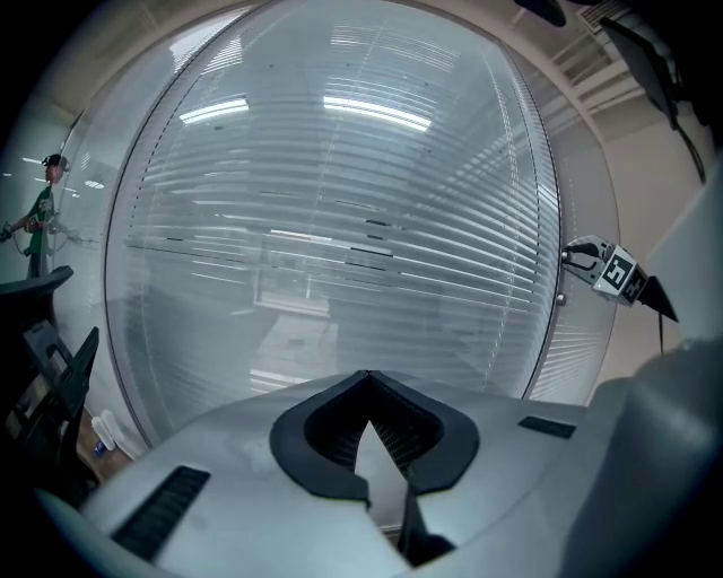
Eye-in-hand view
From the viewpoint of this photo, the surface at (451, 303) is 10.1 inches away.
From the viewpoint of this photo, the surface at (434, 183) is 9.0 inches away.
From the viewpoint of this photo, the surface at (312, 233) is 8.5 inches away.
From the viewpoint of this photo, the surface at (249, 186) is 7.5 inches away.
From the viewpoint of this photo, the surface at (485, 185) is 9.5 inches away.
